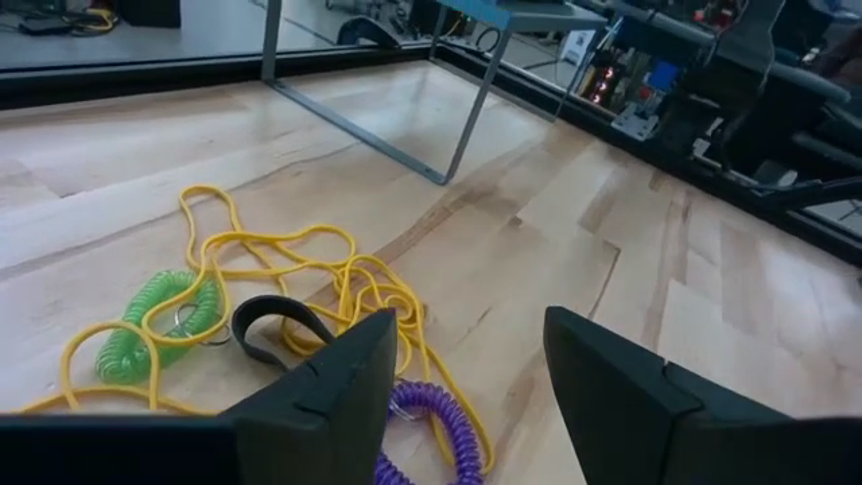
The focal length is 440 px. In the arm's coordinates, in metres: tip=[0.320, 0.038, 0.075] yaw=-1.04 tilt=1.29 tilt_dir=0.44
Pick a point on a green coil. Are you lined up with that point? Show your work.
Green coil: at (124, 356)
Spot straight below the gripper: (386, 483)
Gap right in the image ≈ -0.105 m
Gap up in the image ≈ 0.028 m
Image right, in the arm's axes = (cos(yaw), sin(yaw)) = (cos(-1.04), sin(-1.04)) = (0.506, -0.862)
Image up, in the arm's axes = (-sin(yaw), cos(yaw)) = (0.862, 0.506)
Move = gap right * image right + gap up * image up = -0.105 * (0.506, -0.862) + 0.028 * (0.862, 0.506) = (-0.029, 0.105) m
New position = tip + move = (0.320, 0.038) + (-0.029, 0.105) = (0.291, 0.143) m
Distance to move = sqrt((-0.029)^2 + 0.105^2) = 0.109 m
Lined up (within 0.02 m)? 0.109 >= 0.02, so no
